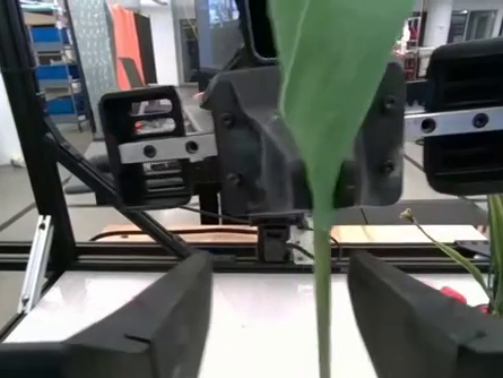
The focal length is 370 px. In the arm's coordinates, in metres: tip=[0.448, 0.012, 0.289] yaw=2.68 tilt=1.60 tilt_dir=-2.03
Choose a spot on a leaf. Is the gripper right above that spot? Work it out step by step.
Leaf: pixel (335, 34)
Where the gripper would land: below the image
Offset right in the image ≈ 0.011 m
Offset up in the image ≈ -0.008 m (measured in the arm's xy plane; from this camera angle, the point appears above the landing spot)
Image right, in the arm's axes = (cos(yaw), sin(yaw)) = (cos(2.68), sin(2.68)) = (-0.895, 0.445)
Image up, in the arm's axes = (-sin(yaw), cos(yaw)) = (-0.445, -0.895)
Move = offset right × image right + offset up × image up = 0.011 × (-0.895, 0.445) + (-0.008) × (-0.445, -0.895) = (-0.006, 0.012) m
Target = tip + move = (0.448, 0.012) + (-0.006, 0.012) = (0.442, 0.024) m
Distance to move = √((-0.006)² + 0.012²) = 0.013 m
Lined up (within 0.02 m)? 0.013 < 0.02, so yes
